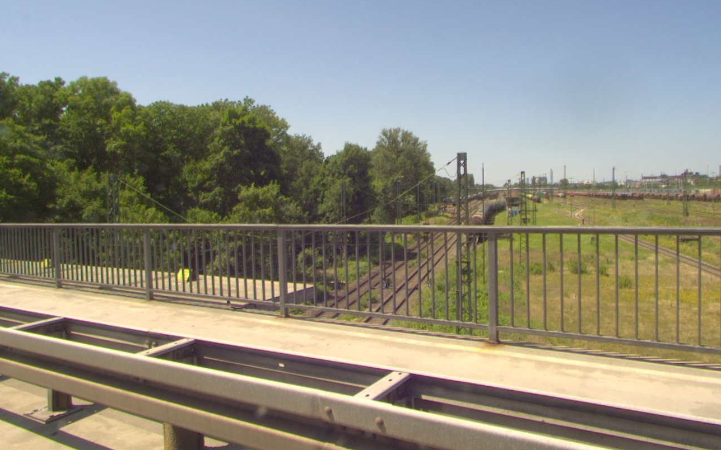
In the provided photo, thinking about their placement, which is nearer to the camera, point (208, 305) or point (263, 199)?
point (208, 305)

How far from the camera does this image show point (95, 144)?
6620 cm

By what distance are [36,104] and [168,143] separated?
16007 millimetres

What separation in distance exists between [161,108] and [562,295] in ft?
176

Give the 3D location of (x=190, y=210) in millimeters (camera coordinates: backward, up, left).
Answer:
(-62191, 1571, 19417)

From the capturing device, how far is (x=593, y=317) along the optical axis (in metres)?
41.5

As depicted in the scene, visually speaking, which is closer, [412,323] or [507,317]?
[507,317]

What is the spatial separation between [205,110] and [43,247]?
67.5 m

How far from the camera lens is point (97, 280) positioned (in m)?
9.09

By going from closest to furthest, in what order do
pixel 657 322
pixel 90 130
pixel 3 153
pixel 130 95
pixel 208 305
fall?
pixel 208 305 < pixel 657 322 < pixel 3 153 < pixel 90 130 < pixel 130 95

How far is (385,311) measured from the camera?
1851 inches

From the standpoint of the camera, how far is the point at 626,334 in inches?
1427

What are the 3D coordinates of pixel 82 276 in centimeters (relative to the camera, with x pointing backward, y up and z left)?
(-951, -87, 487)

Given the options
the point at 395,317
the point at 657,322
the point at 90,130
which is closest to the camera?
the point at 657,322

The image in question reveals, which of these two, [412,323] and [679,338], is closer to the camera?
[679,338]

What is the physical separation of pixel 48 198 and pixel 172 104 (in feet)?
90.1

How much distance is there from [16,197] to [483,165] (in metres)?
40.0

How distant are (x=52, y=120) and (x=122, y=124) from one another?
7336 mm

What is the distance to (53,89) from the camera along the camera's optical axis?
6108cm

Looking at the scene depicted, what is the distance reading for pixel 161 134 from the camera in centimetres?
7402

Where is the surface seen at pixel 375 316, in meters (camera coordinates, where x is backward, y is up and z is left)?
(-45.07, -7.18, -1.19)

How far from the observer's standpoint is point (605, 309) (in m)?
44.2

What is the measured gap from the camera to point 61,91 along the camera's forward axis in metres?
61.7
